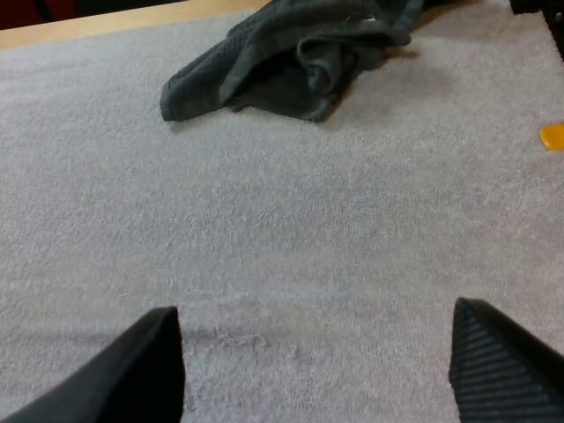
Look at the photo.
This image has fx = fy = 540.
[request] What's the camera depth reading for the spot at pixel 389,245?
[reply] About 398 millimeters
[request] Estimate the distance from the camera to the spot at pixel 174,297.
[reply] About 406 millimeters
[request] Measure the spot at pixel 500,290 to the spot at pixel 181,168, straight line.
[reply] About 290 millimeters
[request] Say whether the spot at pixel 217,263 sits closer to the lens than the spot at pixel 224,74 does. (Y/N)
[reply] Y
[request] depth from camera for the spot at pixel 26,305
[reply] About 434 millimeters
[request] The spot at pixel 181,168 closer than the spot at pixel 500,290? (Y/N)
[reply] N
